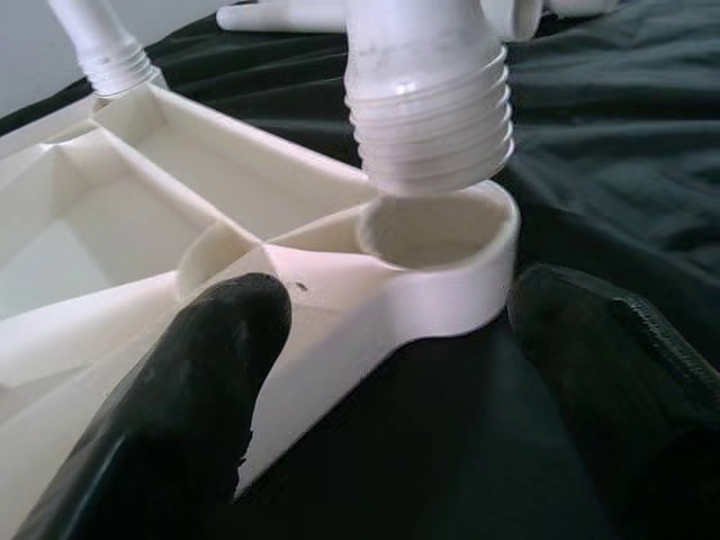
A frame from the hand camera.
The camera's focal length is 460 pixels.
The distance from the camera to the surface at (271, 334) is 91 millimetres.
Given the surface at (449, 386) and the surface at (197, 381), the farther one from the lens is the surface at (449, 386).
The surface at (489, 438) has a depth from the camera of 150 millimetres.
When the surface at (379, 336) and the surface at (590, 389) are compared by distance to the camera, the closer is the surface at (590, 389).
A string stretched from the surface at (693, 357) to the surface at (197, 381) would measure 68 millimetres.
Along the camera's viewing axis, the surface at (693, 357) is 62 millimetres out.
